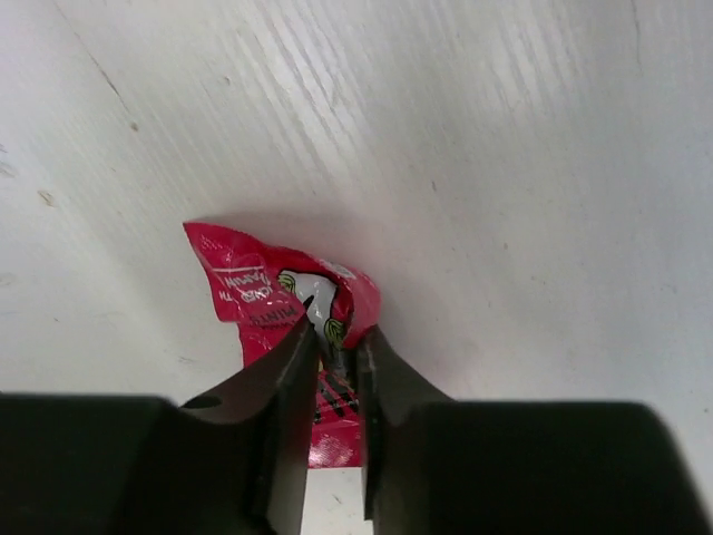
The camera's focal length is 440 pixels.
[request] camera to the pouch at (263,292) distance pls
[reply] Around 136 mm.
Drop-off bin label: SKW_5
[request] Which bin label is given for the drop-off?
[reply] The drop-off bin label is SKW_5.
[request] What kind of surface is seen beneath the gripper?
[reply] It is a whitish surface with wood-like grain lines and a few small marks.
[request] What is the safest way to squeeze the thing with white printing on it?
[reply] Gently, to avoid bursting it
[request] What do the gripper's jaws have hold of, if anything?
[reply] A crumpled red-pink pouch
